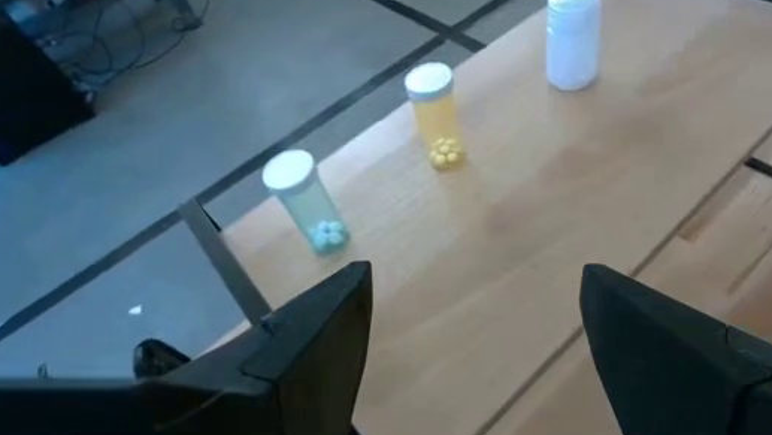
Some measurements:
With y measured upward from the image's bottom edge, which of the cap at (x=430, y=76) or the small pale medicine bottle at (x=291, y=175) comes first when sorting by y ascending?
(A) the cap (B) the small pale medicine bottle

B

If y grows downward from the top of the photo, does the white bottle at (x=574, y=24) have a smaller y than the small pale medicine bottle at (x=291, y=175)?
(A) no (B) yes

B

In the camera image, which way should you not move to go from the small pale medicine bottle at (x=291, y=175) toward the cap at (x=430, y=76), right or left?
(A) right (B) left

B

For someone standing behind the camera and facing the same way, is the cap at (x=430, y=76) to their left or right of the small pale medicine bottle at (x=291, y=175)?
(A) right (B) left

A

